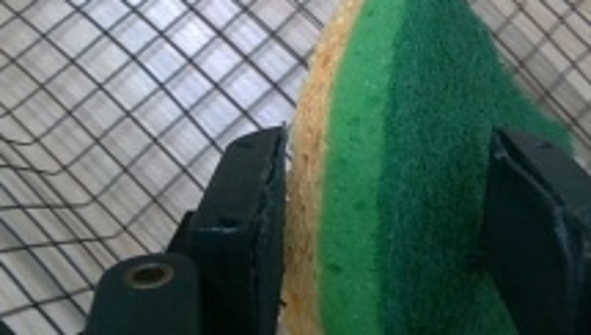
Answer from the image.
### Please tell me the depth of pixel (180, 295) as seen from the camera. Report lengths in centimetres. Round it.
7 cm

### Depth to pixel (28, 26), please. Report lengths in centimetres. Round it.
20 cm

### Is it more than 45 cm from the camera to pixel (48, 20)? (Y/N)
N

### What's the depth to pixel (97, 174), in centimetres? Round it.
19 cm

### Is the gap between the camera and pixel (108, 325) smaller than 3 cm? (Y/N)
N

